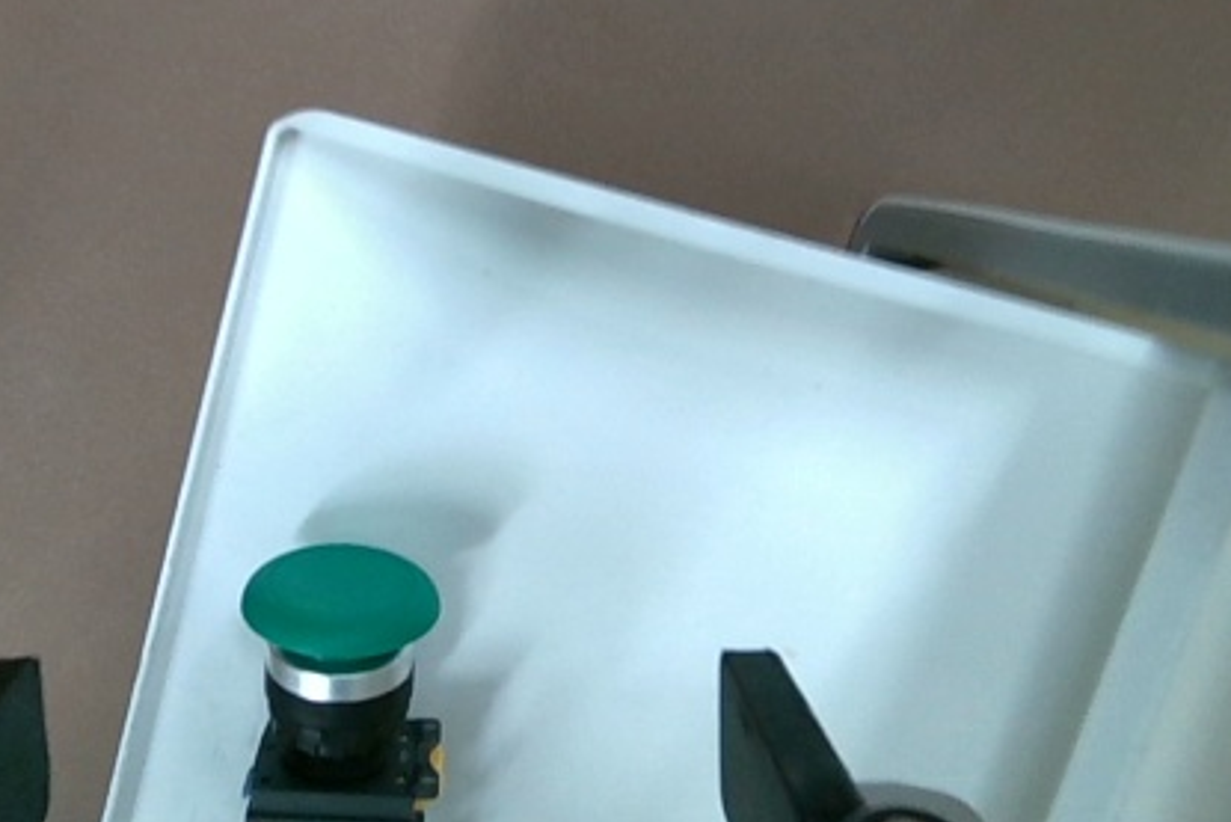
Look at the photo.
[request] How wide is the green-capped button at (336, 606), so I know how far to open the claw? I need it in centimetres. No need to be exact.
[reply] about 4 cm
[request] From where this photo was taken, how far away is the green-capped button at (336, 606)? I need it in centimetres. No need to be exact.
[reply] about 21 cm
